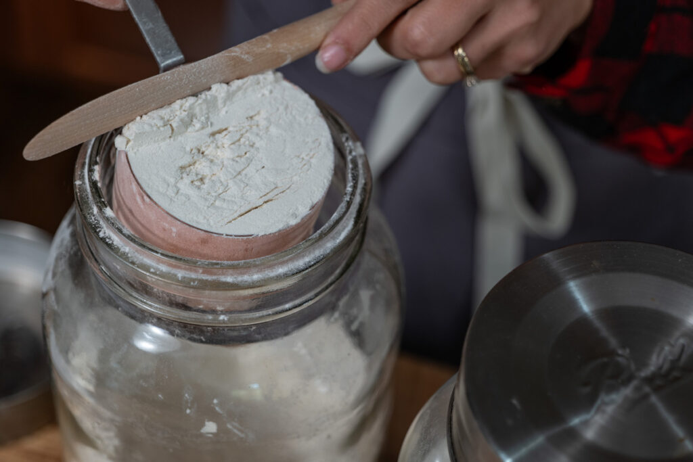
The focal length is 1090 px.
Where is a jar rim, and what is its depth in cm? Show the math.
Location: (225, 270)
Edges: (85, 233), (366, 216)
Apparent size = sqrt((366 - 85)^2 + (233 - 216)^2) = 282 px
True size: about 10.2 cm
Distance = focal length * true size / apparent size = 1090 * 10.2 / 282 = 39.4 cm
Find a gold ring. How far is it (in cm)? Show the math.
Location: (465, 65)
Edges: (456, 46), (473, 85)
Apparent size = sqrt((473 - 456)^2 + (85 - 46)^2) = 43 px
True size: about 2.0 cm
Distance = focal length * true size / apparent size = 1090 * 2.0 / 43 = 50.7 cm
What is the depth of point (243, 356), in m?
0.422
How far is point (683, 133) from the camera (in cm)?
61.0
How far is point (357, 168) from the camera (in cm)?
42.2
